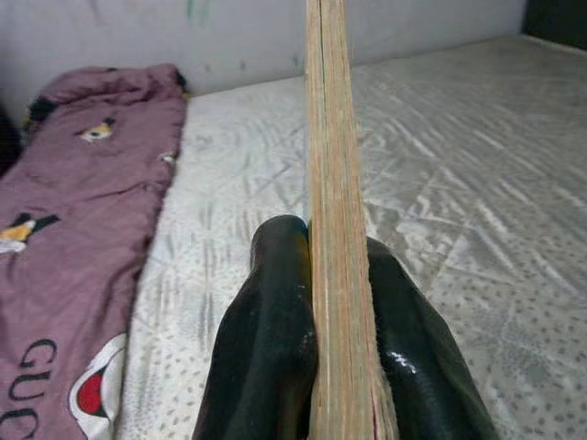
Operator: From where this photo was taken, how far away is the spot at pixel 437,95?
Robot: 1022 mm
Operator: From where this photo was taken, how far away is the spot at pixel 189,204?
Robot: 749 mm
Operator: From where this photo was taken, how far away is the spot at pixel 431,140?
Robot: 825 mm
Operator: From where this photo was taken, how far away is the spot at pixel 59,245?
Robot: 662 mm
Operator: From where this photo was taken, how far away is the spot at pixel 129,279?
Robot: 572 mm
